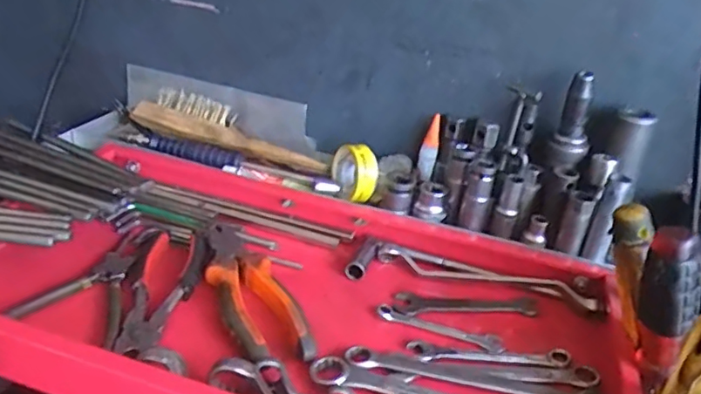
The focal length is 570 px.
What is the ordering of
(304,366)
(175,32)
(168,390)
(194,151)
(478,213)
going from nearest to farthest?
(168,390) < (304,366) < (478,213) < (194,151) < (175,32)

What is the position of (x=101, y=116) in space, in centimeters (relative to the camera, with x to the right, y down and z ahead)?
(-26.7, -8.7, 61.7)

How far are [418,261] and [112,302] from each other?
0.25 metres

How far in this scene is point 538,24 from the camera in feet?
1.66

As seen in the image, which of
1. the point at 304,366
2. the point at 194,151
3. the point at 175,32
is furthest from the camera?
the point at 175,32

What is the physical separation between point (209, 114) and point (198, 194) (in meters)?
0.09

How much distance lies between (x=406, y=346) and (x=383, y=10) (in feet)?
1.02

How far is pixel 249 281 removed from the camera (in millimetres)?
449

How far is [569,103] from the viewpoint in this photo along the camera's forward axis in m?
0.49

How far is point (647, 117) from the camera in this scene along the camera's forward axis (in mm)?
481

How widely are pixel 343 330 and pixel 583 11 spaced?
1.111 ft

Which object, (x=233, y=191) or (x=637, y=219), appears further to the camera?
(x=233, y=191)

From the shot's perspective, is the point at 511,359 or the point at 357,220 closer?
the point at 511,359

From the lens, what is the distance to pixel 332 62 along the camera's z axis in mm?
572

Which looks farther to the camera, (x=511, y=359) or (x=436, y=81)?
(x=436, y=81)

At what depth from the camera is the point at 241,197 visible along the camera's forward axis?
21.61 inches

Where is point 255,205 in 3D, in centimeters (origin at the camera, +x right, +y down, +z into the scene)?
(-9.0, 0.8, 54.5)

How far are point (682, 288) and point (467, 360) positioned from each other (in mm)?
149

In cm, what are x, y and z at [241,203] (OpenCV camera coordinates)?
(-10.3, 0.6, 54.6)

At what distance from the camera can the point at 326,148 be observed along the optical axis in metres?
0.61

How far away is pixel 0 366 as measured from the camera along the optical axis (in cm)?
34.7

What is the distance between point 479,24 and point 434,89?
0.07 meters

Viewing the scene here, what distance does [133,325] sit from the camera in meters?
0.39
